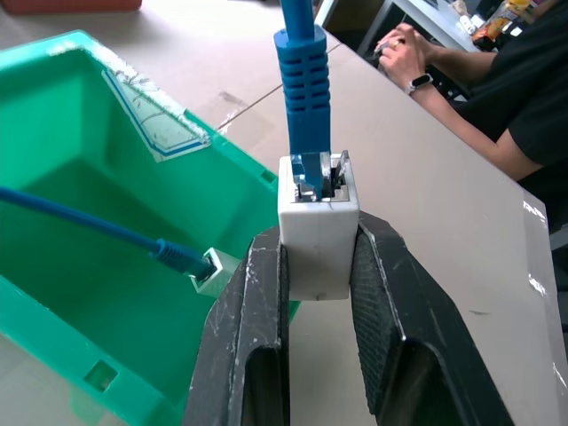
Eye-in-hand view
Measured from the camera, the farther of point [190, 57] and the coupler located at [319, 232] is point [190, 57].
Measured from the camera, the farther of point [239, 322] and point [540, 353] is point [540, 353].
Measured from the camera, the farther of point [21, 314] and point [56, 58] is point [56, 58].
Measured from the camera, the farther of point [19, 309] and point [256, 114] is point [256, 114].
